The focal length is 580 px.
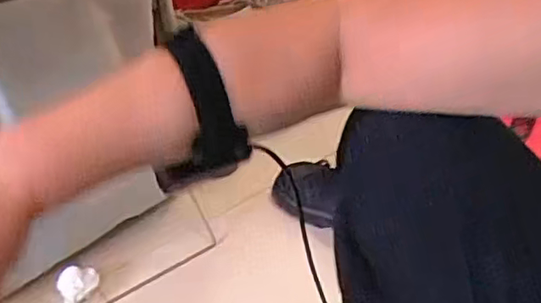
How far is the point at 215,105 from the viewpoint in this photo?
369 millimetres

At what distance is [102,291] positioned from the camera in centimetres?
82.1

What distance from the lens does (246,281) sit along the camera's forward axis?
856 millimetres

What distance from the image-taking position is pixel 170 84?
346 millimetres

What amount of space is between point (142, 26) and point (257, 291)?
16.30 inches

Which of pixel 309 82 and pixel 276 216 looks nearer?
pixel 309 82

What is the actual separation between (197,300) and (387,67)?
59.3cm

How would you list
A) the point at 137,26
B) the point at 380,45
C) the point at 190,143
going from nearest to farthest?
the point at 380,45 < the point at 190,143 < the point at 137,26

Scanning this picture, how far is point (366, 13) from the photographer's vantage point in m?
0.345

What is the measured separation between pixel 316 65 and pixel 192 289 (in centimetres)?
56.1

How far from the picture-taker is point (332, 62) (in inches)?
14.44

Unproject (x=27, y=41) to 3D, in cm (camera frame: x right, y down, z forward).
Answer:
(-27.1, -12.3, 66.7)

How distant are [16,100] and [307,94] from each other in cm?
44.0

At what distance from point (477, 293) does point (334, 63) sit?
6.91 inches

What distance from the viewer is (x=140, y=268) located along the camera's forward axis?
0.862 m

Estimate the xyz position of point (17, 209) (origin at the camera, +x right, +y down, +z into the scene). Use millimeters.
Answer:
(-143, 33, 335)

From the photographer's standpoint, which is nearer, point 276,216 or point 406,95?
point 406,95

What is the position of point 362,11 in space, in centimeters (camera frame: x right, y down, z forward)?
(5.6, -8.5, 34.8)

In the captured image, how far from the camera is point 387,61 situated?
331 millimetres

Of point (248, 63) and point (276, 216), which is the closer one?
point (248, 63)

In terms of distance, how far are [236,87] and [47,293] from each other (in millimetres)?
573

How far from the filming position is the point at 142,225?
90.1 centimetres

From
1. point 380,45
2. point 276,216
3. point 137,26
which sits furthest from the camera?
point 276,216
